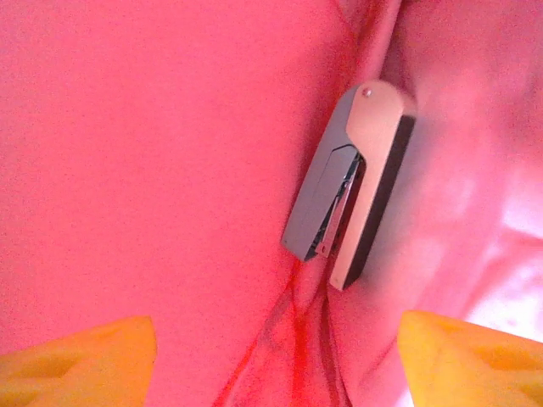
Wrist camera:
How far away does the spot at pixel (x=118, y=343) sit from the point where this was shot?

Roughly 7.5 centimetres.

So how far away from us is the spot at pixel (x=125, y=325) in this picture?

Roughly 8.3 centimetres.

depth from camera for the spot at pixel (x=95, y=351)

Roughly 7.0 centimetres.

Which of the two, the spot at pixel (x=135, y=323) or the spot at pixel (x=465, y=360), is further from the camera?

The spot at pixel (x=135, y=323).

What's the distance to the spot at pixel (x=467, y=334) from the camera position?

Roughly 7.4 centimetres.

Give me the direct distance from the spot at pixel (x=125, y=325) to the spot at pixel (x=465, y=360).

Roughly 7.7 centimetres.

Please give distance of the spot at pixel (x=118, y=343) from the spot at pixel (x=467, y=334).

Roughly 7.9 centimetres.

